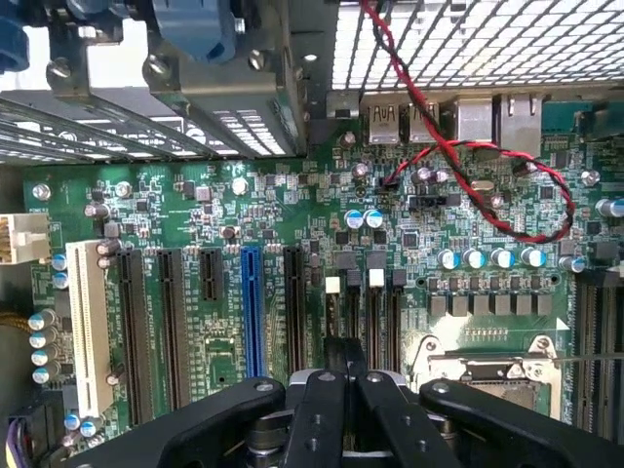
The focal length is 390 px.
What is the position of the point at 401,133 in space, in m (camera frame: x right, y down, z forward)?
(0.043, -0.050, 0.182)

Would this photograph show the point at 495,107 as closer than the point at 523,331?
Yes

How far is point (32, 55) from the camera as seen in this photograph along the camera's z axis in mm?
75

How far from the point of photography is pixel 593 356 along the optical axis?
187 mm

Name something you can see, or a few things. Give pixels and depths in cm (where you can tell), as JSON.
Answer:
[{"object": "motherboard", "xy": [194, 204], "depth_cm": 19.1}, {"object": "CPU socket", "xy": [497, 370], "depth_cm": 19.4}, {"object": "red-black cable", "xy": [450, 153]}]

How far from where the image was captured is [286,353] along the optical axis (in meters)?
0.196

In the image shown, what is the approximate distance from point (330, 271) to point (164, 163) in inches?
3.86

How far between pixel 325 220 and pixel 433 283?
62 millimetres

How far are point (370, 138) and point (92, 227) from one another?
0.473ft

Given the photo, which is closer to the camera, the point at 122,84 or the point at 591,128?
the point at 122,84

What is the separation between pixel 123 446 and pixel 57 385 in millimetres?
159

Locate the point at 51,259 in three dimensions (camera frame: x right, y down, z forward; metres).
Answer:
(-0.133, 0.011, 0.194)

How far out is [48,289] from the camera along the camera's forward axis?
0.195 metres

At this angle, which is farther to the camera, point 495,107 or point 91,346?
point 91,346

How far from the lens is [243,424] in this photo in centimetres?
9.6

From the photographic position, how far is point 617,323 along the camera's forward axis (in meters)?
0.188

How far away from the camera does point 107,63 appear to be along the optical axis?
0.080 metres

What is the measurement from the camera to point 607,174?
18.5cm
